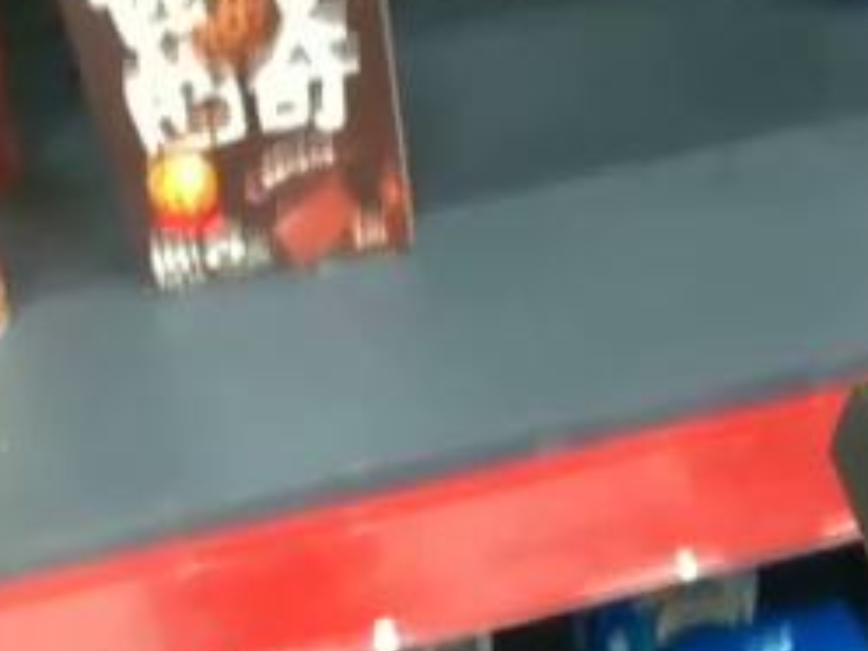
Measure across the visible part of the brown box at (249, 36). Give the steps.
Physical span: about 8.7 cm
Edge pixels: (83, 64), (387, 14)
Span in pixels = sqrt((387 - 83)^2 + (64 - 14)^2) = 308 px
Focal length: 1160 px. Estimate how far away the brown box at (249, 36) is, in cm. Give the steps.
Distance from the camera = focal length * physical span / span in pixels = 1160 * 8.7 / 308 = 32.8 cm
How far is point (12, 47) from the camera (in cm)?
49.5
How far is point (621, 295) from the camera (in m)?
0.337
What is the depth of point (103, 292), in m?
0.383
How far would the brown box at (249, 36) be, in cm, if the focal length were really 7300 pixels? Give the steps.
Distance from the camera = focal length * physical span / span in pixels = 7300 * 8.7 / 308 = 206.2 cm
